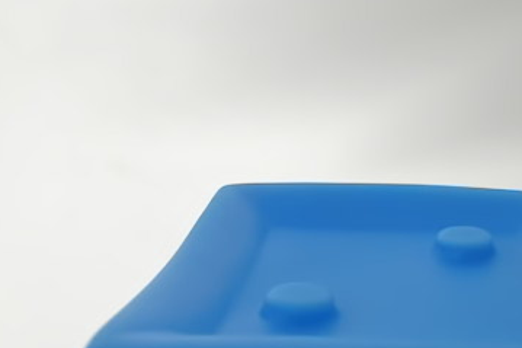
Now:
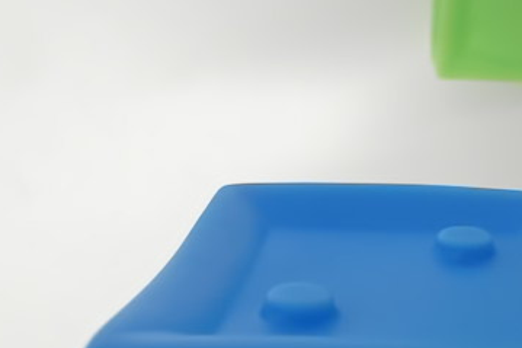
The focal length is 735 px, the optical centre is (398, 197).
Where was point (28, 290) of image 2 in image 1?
[148, 70]
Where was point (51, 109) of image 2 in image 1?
out of view
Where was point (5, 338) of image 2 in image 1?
[121, 132]
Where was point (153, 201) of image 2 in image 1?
out of view
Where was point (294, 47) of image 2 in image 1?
out of view
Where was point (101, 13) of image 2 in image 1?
out of view
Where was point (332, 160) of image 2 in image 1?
out of view
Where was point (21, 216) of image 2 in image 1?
out of view
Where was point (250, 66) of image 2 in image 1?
out of view
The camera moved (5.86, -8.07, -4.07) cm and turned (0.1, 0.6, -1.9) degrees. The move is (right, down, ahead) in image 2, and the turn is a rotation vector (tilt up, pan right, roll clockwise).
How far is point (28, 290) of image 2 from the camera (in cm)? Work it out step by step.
In image 1: (148, 70)
Lens distortion: small
With the camera's turn undone = (148, 70) rotated by (-0.1, -0.6, 1.9) degrees = (144, 62)
Parallax in y = 62 - 290 = -228 px
Pixels from centre = 62 - 197 = -135 px
Depth = (focal length * move down - pixels from centre * move ahead) / parallax = (735 * (-8.07) - (-135) * (-4.07)) / (-228) = (-5931.45 - 549.45) / (-228) = -6480.9 / (-228) = 28.4 cm
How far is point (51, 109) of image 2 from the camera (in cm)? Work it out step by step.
In image 1: out of view, so can't triangulate
Depth by eye: about 26.6 cm
